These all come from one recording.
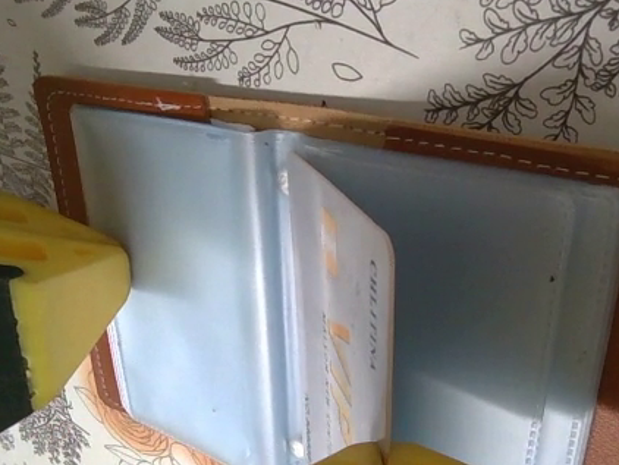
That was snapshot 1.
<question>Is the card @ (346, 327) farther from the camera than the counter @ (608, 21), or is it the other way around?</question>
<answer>card</answer>
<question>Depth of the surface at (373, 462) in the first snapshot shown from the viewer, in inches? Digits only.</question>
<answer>3.2</answer>
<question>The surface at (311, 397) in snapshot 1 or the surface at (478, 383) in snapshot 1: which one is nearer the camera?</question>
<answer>surface at (478, 383) in snapshot 1</answer>
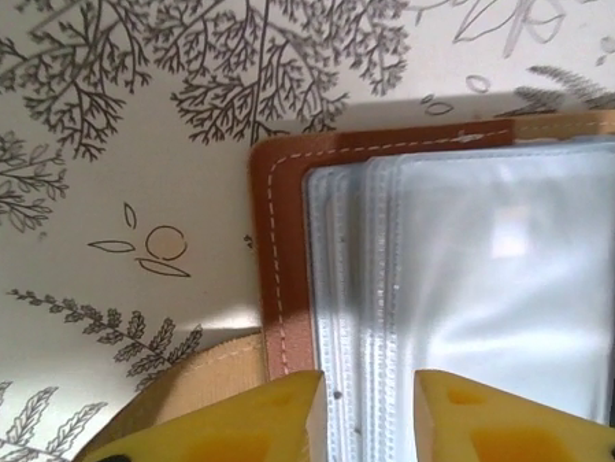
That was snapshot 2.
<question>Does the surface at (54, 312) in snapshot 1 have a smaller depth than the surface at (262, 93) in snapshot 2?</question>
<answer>no</answer>
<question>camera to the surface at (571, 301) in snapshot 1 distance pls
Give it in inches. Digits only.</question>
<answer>3.8</answer>
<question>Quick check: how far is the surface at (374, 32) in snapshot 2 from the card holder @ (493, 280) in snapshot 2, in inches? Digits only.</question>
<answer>2.2</answer>
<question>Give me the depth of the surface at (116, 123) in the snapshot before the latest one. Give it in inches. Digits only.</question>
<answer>5.8</answer>
